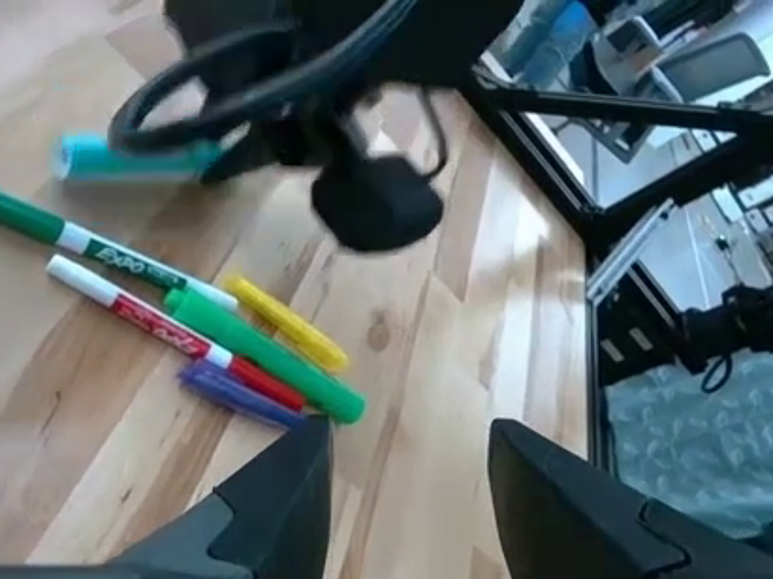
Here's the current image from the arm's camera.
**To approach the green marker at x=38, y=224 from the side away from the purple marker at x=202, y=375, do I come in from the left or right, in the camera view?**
left

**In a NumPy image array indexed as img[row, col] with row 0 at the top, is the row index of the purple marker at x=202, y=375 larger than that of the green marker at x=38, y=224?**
yes

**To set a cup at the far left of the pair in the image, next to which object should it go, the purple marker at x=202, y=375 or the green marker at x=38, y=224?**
the green marker

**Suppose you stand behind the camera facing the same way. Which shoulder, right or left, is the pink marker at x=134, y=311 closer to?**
left

